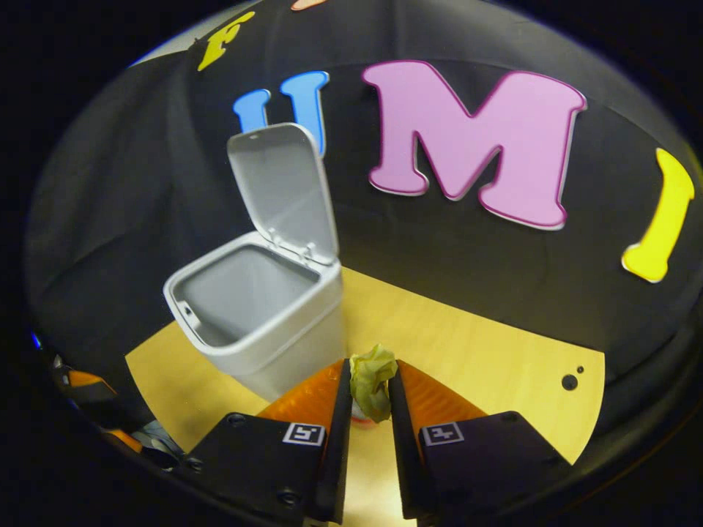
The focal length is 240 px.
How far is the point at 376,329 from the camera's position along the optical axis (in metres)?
0.512

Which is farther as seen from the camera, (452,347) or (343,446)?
(452,347)

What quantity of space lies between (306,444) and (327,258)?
237 mm

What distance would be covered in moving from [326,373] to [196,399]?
1.565ft

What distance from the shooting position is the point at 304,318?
230 millimetres

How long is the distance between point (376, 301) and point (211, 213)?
629mm

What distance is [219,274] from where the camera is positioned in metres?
0.336

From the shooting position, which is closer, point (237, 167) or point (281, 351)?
point (281, 351)

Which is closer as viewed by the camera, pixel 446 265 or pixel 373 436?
pixel 373 436

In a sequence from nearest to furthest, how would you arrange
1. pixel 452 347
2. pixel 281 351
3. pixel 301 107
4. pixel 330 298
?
pixel 281 351
pixel 330 298
pixel 301 107
pixel 452 347

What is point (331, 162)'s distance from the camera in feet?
1.374

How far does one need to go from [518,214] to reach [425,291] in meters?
0.321

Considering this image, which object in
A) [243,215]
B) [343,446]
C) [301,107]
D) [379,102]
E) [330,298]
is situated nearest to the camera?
[343,446]

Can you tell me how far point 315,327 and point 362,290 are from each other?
1.264 feet

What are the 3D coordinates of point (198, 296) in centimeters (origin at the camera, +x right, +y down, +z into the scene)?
(-24.3, 5.5, 30.7)

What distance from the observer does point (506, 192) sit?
275mm

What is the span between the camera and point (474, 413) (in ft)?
0.214

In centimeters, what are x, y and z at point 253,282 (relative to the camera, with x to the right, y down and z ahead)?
(-18.0, 3.9, 40.2)

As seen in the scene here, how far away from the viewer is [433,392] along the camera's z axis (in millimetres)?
91

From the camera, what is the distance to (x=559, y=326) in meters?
0.353

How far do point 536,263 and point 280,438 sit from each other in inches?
17.27

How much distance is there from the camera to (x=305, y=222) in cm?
26.4

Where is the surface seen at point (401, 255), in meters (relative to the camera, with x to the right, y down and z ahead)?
(0.109, -0.019, 0.500)
